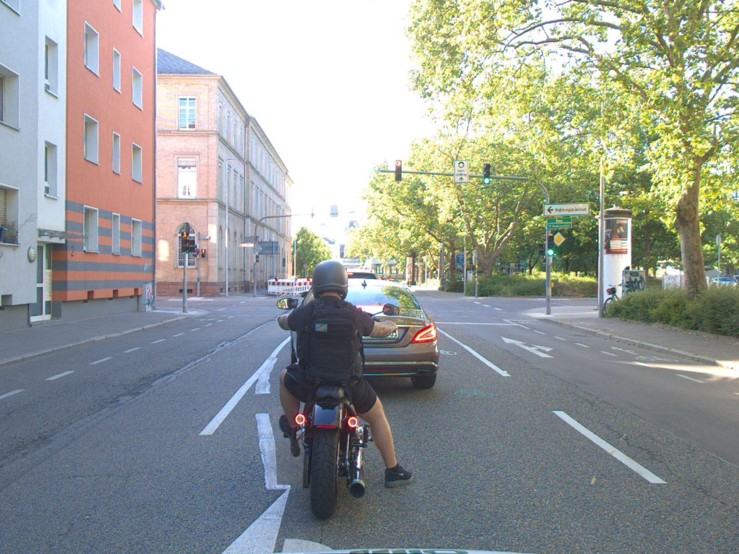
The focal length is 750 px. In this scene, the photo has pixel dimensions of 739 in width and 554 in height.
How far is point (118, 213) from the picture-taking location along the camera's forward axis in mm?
26470

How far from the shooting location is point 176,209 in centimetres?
4808

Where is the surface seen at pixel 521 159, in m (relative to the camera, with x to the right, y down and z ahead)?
(11.39, -8.35, 55.76)

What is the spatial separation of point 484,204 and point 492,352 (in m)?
38.3

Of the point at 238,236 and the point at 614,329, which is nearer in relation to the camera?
the point at 614,329

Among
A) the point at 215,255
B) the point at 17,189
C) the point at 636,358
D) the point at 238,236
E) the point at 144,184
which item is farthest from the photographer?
the point at 238,236

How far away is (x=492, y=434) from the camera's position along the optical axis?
23.9ft

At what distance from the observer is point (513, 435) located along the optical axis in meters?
7.23

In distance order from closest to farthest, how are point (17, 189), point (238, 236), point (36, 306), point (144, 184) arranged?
point (17, 189), point (36, 306), point (144, 184), point (238, 236)

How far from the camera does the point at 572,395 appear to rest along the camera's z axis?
972 centimetres

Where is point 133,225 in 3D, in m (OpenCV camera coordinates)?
(-9.02, -1.88, 28.50)

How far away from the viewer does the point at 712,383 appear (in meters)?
11.1

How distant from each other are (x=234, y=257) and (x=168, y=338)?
37053 mm

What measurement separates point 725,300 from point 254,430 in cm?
1450

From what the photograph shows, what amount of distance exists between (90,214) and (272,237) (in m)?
53.1

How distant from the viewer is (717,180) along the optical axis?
22.2 metres

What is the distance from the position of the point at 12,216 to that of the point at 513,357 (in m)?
12.8

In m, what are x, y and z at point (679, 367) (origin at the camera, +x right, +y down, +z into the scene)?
(5.52, 1.54, 13.29)

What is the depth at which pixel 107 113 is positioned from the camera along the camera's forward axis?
25263 millimetres

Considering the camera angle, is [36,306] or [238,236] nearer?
[36,306]

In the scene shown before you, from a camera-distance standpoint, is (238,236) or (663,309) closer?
(663,309)

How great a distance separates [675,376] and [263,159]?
6219 cm

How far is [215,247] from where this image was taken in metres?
48.1
